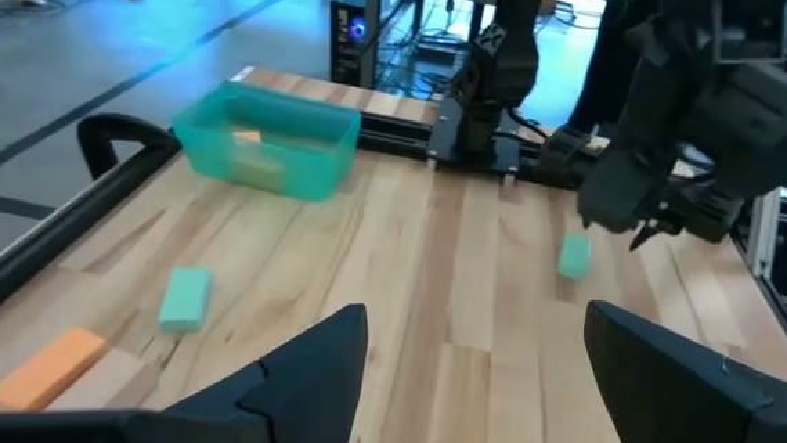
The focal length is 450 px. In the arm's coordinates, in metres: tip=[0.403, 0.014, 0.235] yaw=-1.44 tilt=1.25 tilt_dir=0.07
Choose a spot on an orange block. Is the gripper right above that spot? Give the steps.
Orange block: pixel (25, 392)
Spot straight below the gripper: below the picture
Offset right in the picture: about -0.243 m
Offset up in the picture: about 0.091 m
Picture right, in the arm's axes = (cos(yaw), sin(yaw)) = (cos(-1.44), sin(-1.44)) = (0.130, -0.991)
Picture up, in the arm's axes = (-sin(yaw), cos(yaw)) = (0.991, 0.130)
Move = offset right * picture right + offset up * picture up = -0.243 * (0.130, -0.991) + 0.091 * (0.991, 0.130) = (0.059, 0.253) m
Target = tip + move = (0.403, 0.014) + (0.059, 0.253) = (0.462, 0.267) m
Distance to move = sqrt(0.059^2 + 0.253^2) = 0.260 m
Lined up (within 0.02 m)? 0.260 >= 0.02, so no
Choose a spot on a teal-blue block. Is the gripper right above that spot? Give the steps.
Teal-blue block: pixel (186, 301)
Spot straight below the gripper: below the picture
Offset right in the picture: about -0.187 m
Offset up in the picture: about 0.190 m
Picture right, in the arm's axes = (cos(yaw), sin(yaw)) = (cos(-1.44), sin(-1.44)) = (0.130, -0.991)
Picture up, in the arm's axes = (-sin(yaw), cos(yaw)) = (0.991, 0.130)
Move = offset right * picture right + offset up * picture up = -0.187 * (0.130, -0.991) + 0.190 * (0.991, 0.130) = (0.164, 0.210) m
Target = tip + move = (0.403, 0.014) + (0.164, 0.210) = (0.567, 0.224) m
Distance to move = sqrt(0.164^2 + 0.210^2) = 0.266 m
Lined up (within 0.02 m)? 0.266 >= 0.02, so no
